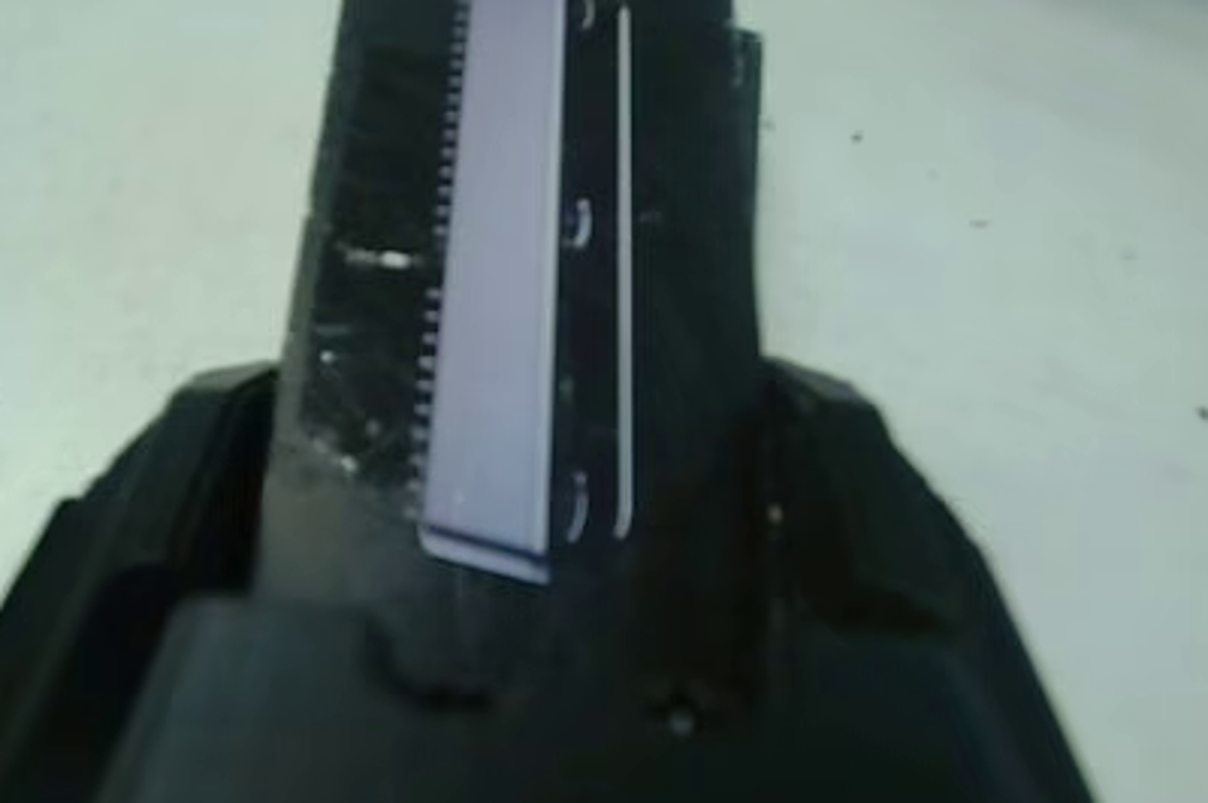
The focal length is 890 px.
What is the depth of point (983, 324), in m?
0.18
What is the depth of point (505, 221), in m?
0.11
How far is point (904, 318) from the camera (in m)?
0.17
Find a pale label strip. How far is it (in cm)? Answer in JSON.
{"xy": [508, 258], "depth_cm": 10.9}
